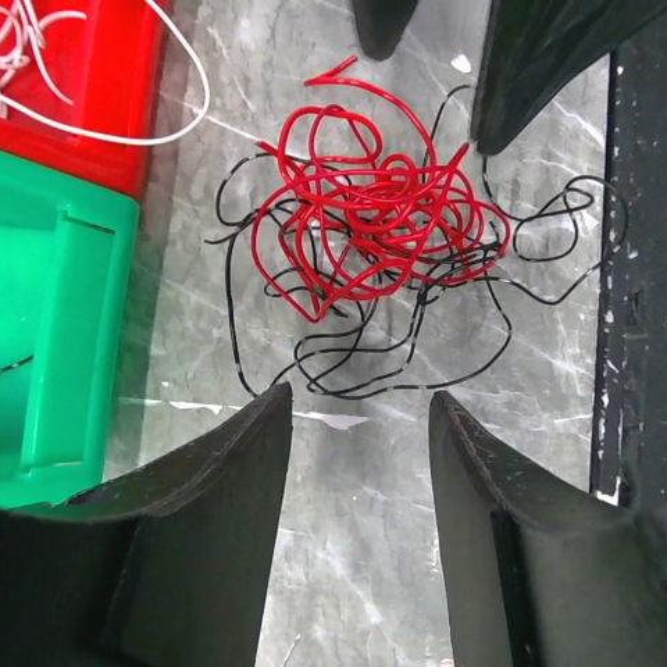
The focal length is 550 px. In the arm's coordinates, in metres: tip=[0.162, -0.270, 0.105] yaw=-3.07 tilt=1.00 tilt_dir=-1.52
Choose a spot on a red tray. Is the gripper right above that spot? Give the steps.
Red tray: at (100, 59)
Where the gripper would land: (361, 402)
Error right in the picture ≈ -0.103 m
Error up in the picture ≈ 0.129 m
Picture right, in the arm's axes = (cos(yaw), sin(yaw)) = (cos(-3.07), sin(-3.07)) = (-0.997, -0.072)
Picture up, in the arm's axes = (-sin(yaw), cos(yaw)) = (0.072, -0.997)
Move = error right × picture right + error up × picture up = -0.103 × (-0.997, -0.072) + 0.129 × (0.072, -0.997) = (0.112, -0.121) m
Target = tip + move = (0.162, -0.270) + (0.112, -0.121) = (0.274, -0.391) m
Length of the move = √(0.112² + (-0.121)²) = 0.165 m
Lined up (within 0.02 m)? 0.165 ≥ 0.02, so no
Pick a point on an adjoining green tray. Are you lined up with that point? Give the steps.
Adjoining green tray: at (36, 242)
Where the gripper would land: (361, 402)
Error right in the picture ≈ -0.147 m
Error up in the picture ≈ 0.068 m
Picture right, in the arm's axes = (cos(yaw), sin(yaw)) = (cos(-3.07), sin(-3.07)) = (-0.997, -0.072)
Picture up, in the arm's axes = (-sin(yaw), cos(yaw)) = (0.072, -0.997)
Move = error right × picture right + error up × picture up = -0.147 × (-0.997, -0.072) + 0.068 × (0.072, -0.997) = (0.151, -0.057) m
Target = tip + move = (0.162, -0.270) + (0.151, -0.057) = (0.313, -0.327) m
Length of the move = √(0.151² + (-0.057)²) = 0.161 m
Lined up (within 0.02 m)? 0.161 ≥ 0.02, so no
